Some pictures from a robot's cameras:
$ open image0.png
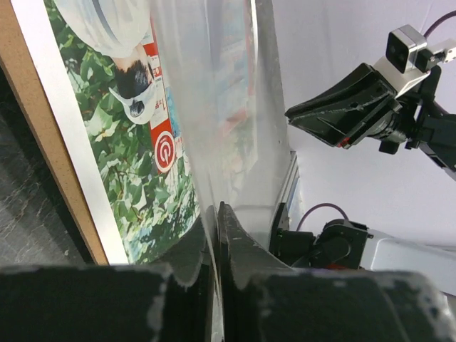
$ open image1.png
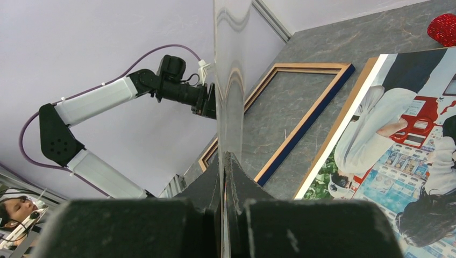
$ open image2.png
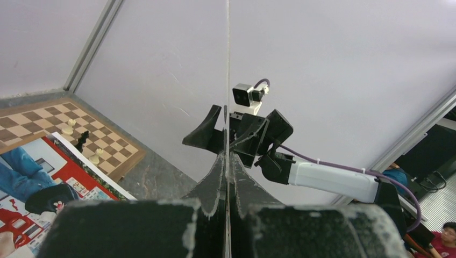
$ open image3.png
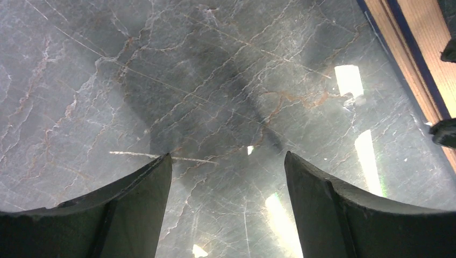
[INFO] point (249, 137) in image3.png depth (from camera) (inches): 6.0
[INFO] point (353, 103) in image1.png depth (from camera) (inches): 15.6
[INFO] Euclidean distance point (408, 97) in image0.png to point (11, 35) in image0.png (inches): 18.2
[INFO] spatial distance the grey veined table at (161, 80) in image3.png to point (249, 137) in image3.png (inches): 2.5
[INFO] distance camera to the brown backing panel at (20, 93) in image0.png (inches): 4.4
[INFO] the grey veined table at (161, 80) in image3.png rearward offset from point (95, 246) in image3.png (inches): 2.6
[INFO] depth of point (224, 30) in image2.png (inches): 28.8
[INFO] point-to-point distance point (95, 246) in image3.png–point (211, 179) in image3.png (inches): 3.9
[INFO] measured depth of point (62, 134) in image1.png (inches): 20.1
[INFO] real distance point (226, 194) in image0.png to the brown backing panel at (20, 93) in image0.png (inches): 9.6
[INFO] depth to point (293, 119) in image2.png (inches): 31.2
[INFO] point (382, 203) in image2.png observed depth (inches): 18.1
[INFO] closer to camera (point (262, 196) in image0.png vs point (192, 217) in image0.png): point (192, 217) in image0.png
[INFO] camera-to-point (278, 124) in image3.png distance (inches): 5.9
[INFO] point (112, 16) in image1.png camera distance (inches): 29.7
